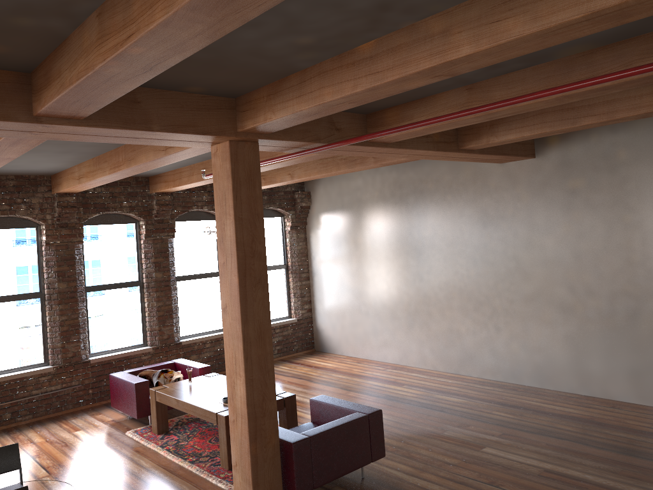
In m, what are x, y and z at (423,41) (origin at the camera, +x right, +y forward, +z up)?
(0.52, 3.04, 0.96)

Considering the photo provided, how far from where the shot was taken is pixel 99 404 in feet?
27.3

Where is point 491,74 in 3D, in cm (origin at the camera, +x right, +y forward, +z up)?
(126, 429, 109)

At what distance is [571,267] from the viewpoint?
23.7 ft

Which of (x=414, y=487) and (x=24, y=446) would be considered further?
(x=24, y=446)

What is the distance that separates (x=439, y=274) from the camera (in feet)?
28.8

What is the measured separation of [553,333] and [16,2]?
705 centimetres

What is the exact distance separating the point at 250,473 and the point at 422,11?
11.9 ft

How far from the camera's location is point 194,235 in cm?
978

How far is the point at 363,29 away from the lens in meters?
3.13

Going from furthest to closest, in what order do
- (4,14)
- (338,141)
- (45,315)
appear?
(45,315) > (338,141) > (4,14)

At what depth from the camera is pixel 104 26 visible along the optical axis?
255 cm

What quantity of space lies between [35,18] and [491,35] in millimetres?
2174

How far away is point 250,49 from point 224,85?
2.59ft

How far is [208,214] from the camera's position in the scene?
995cm

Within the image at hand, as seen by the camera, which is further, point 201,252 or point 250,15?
point 201,252

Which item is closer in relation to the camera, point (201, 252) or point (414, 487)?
point (414, 487)

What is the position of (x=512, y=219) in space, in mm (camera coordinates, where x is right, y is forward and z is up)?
(2576, 7829, -4)

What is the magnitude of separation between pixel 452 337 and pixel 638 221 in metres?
3.21

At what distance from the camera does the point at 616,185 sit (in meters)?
6.79

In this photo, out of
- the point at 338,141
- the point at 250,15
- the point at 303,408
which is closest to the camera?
the point at 250,15

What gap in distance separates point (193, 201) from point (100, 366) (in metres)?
2.95

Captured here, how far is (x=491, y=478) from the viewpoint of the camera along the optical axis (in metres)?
5.03
